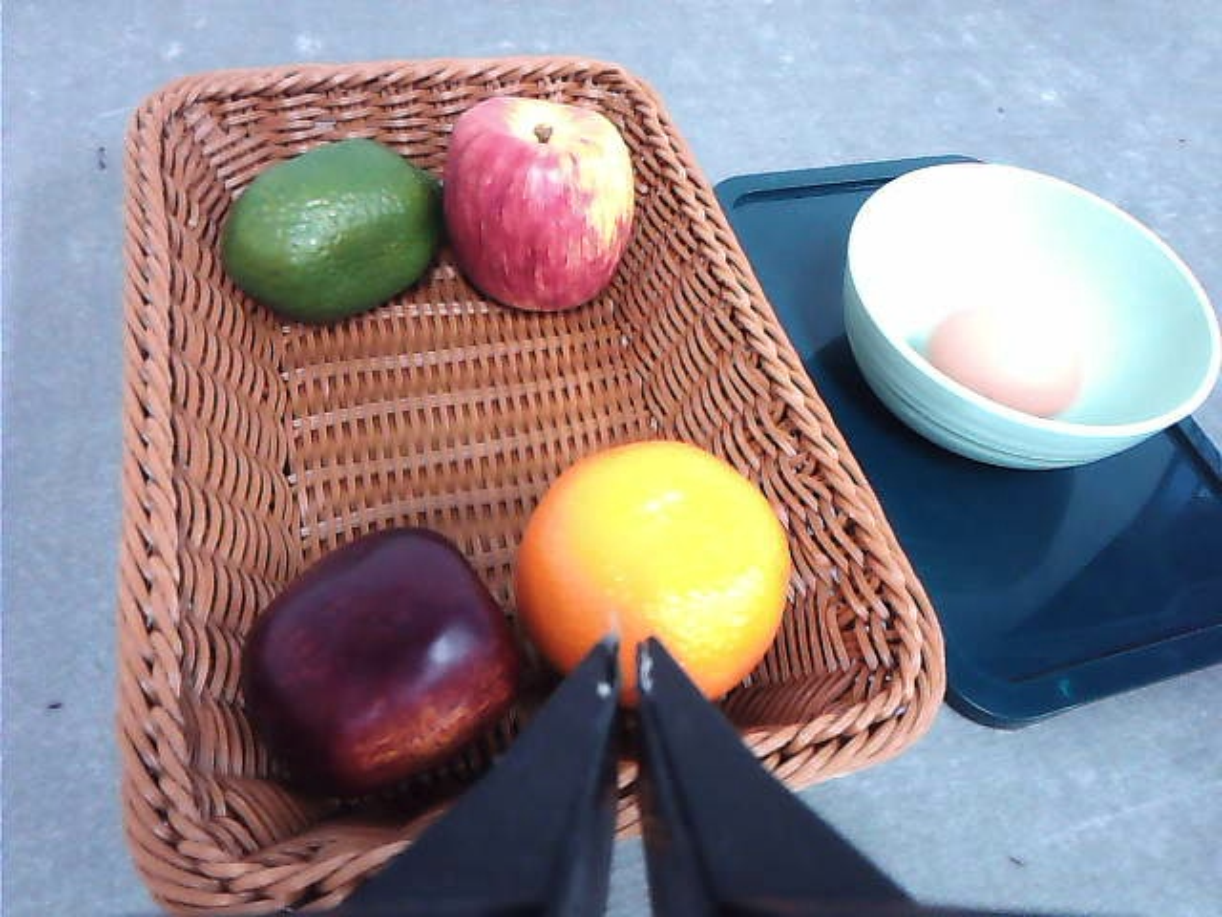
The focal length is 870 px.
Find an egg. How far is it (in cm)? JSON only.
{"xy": [1016, 354], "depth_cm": 37.1}
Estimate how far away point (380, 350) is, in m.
0.329
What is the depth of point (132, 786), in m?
0.184
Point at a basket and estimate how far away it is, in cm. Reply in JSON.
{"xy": [281, 440], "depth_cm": 29.6}
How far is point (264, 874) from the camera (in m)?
0.175
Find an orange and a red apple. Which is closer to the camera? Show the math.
Orange: pixel (652, 539), depth ≈ 22.6 cm
Red apple: pixel (537, 170), depth ≈ 29.4 cm
Comparison: 22.6 < 29.4
Answer: orange
